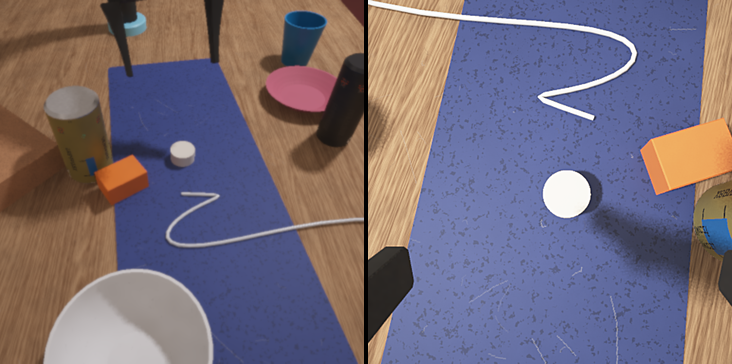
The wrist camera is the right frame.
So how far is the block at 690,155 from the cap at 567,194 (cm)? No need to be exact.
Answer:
~10 centimeters
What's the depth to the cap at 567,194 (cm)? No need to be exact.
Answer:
~21 centimeters
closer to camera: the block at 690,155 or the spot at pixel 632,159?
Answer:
The block at 690,155
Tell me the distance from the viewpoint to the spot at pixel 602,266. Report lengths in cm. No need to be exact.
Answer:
~22 centimeters
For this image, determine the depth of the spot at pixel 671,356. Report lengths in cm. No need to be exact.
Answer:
~20 centimeters
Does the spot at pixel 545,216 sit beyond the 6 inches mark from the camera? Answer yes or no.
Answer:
Yes
